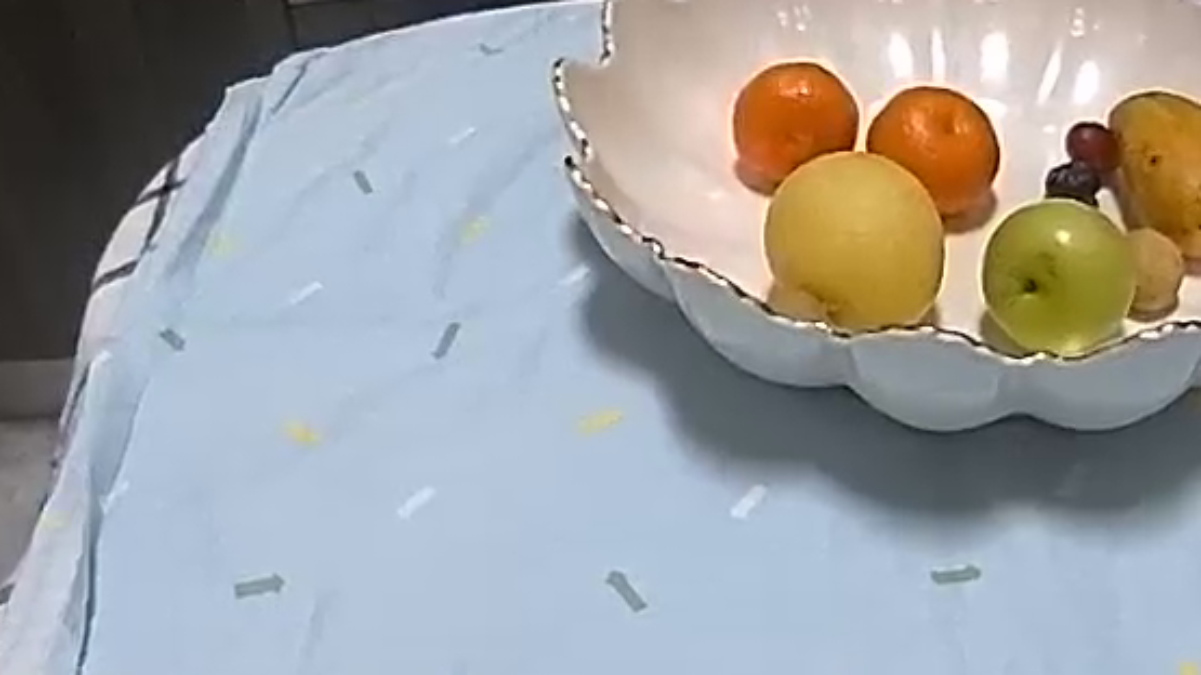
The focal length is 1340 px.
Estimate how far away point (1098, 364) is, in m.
0.32
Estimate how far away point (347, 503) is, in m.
0.38
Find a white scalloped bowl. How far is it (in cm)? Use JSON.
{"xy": [1026, 399], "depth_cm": 33.6}
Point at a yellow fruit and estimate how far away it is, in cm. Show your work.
Position in the image: (853, 239)
Edges: (764, 242), (944, 242)
Span in the image = 944 − 764 = 180 px
Physical span ≈ 5.4 cm
Distance from the camera = focal length × physical span / span in the image = 1340 × 5.4 / 180 = 40.2 cm
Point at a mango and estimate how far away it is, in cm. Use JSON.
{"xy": [1186, 171], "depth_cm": 40.8}
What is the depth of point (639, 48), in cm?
47.5
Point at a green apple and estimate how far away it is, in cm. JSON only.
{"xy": [1059, 278], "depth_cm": 37.0}
